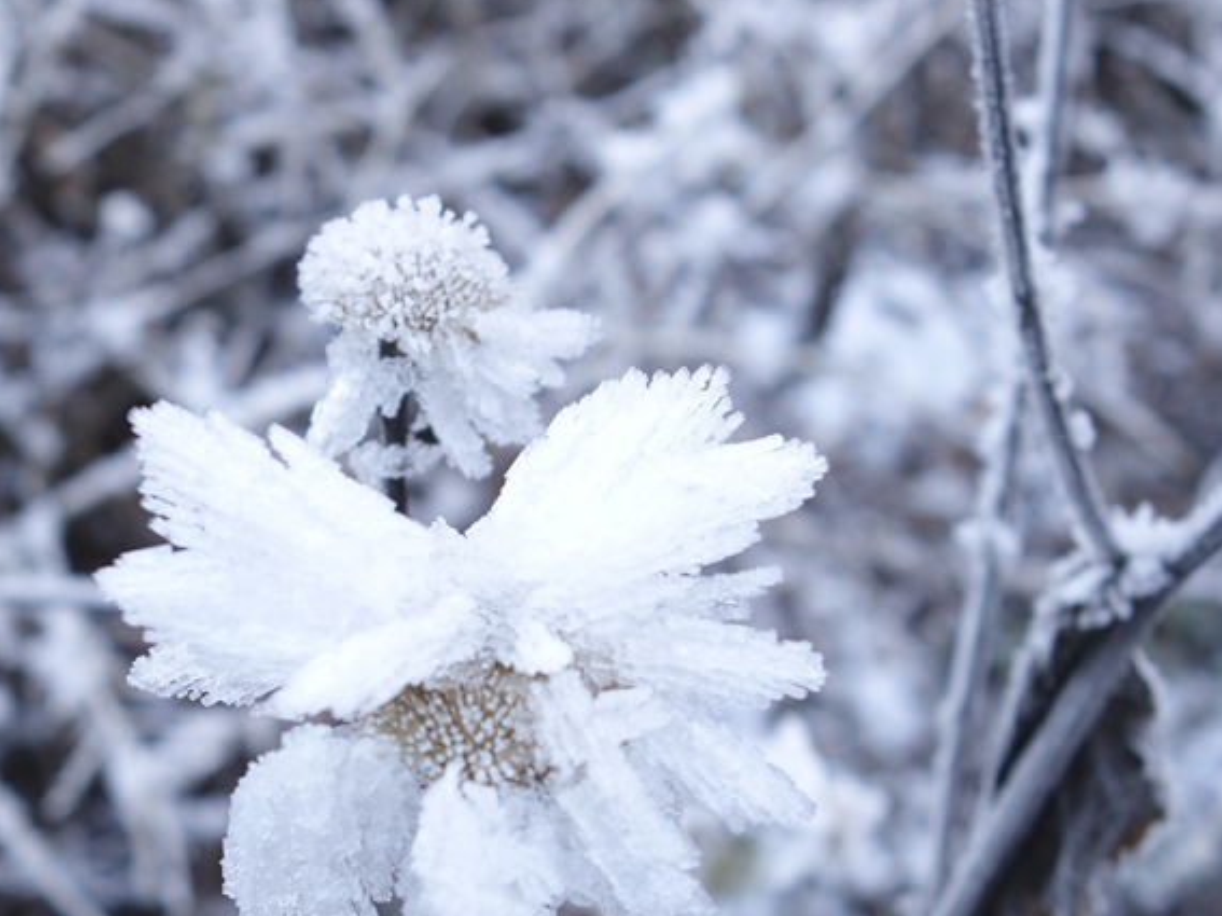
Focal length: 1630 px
Input: nearer the camera? the flower petal at (636, 496) or the bare stem at (1042, 110)
Reply in plain English.
Output: The flower petal at (636, 496) and the bare stem at (1042, 110) differ in depth, and the closer of them is the flower petal.
Input: Between the flower petal at (636, 496) and the dried leaf at (1061, 850), how far is it? A rough figure will do. Reply in plain English.
Output: Measured point to point, the dried leaf at (1061, 850) and the flower petal at (636, 496) are 76 mm apart.
Input: What is the distance between the camera and the dried leaf at (1061, 850)? A rough figure will do. Reply in plain English.
Output: The picture puts the dried leaf at (1061, 850) at a depth of 161 mm.
